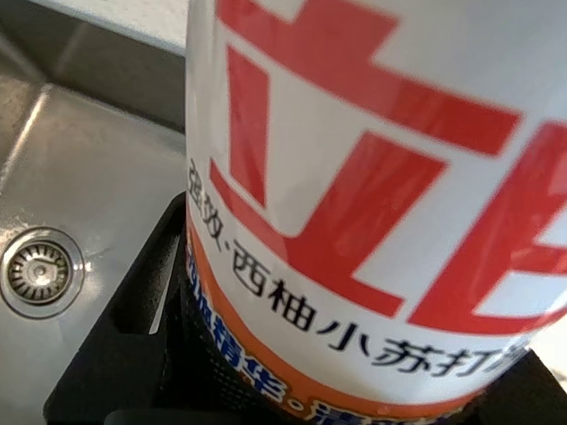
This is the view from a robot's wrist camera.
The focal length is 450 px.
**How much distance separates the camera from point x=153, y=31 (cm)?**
About 36.8 cm from the camera.

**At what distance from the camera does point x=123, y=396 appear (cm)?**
Depth: 6.7 cm.

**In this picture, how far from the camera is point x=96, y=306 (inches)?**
21.1 in or so.

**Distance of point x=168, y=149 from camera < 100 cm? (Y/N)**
Y

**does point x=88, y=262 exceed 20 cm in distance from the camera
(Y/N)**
Y

